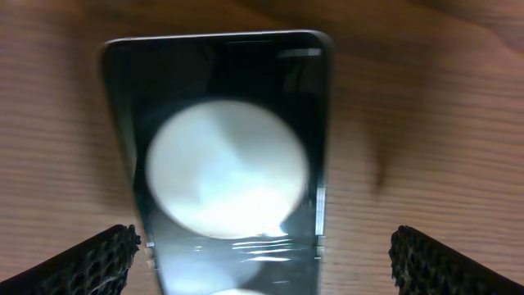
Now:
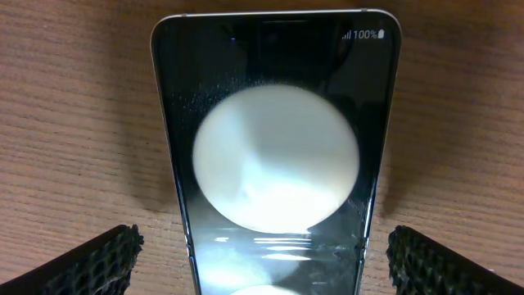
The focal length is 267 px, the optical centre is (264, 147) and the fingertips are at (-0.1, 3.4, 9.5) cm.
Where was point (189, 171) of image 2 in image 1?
[145, 183]
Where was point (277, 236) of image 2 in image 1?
[237, 240]
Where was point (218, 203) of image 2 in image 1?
[176, 213]
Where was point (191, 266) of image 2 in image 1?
[155, 279]
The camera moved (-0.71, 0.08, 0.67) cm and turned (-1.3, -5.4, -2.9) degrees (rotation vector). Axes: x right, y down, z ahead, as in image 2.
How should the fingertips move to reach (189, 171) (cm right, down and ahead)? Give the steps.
Same point in image 1: (145, 183)
Lens distortion: small, but the shift is too small to rely on once the turn is undone
Estimated depth: about 9.2 cm
Right of the camera = (x - centre x) * depth / focal length = (189 - 264) * 9.2 / 267 = -2.6 cm
Down from the camera = (y - centre y) * depth / focal length = (171 - 147) * 9.2 / 267 = 0.8 cm
Offset = (right, down, depth) - fingertips = (-2.6, 0.8, 9.2) - (-0.1, 3.4, 9.5) = (-2.5, -2.6, -0.3) cm
Is that point where the fingertips would close? no
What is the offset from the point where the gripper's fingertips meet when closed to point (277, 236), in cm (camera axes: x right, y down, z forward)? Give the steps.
Same point in image 1: (237, 240)
Lens distortion: small
Without the rotation = (237, 240) rotated by (1.3, 5.4, 2.9) degrees = (258, 232)
Shift in x = 258 - 277 = -19 px
Pixels from centre = 258 - 264 = -6 px
Depth = (focal length * move right - pixels from centre * move ahead) / shift = (267 * (-0.71) - (-6) * 0.67) / (-19) = (-189.57 - (-4.02)) / (-19) = -185.55 / (-19) = 9.8 cm
Right of the camera = (x - centre x) * depth / focal length = (277 - 264) * 9.8 / 267 = 0.5 cm
Down from the camera = (y - centre y) * depth / focal length = (236 - 147) * 9.8 / 267 = 3.3 cm
Offset = (right, down, depth) - fingertips = (0.5, 3.3, 9.8) - (-0.1, 3.4, 9.5) = (0.6, -0.1, 0.3) cm
Is that point where the fingertips would close? yes
